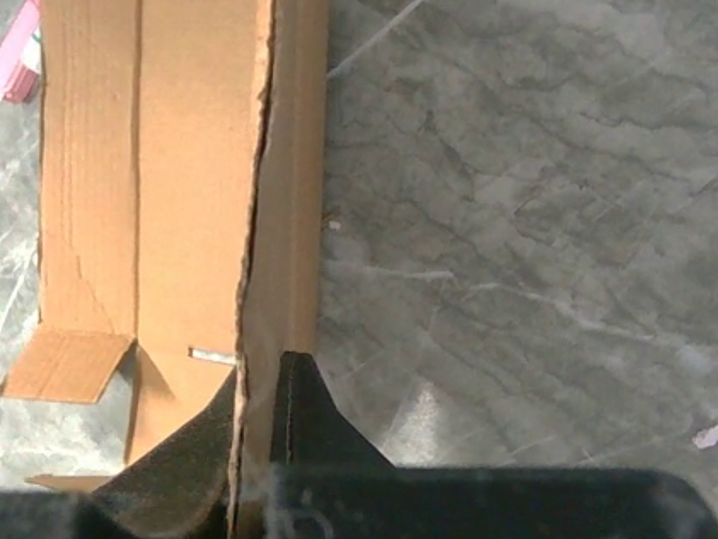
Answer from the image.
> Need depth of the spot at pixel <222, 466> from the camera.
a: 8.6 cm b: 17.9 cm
a
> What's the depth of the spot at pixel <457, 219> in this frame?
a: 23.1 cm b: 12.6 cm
a
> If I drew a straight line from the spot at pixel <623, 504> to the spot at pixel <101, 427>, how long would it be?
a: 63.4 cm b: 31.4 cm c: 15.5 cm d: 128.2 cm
b
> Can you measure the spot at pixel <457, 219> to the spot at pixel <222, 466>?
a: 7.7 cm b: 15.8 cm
b
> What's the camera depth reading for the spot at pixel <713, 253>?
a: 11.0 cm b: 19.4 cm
b
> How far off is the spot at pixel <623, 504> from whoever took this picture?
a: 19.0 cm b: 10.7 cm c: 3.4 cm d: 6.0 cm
c
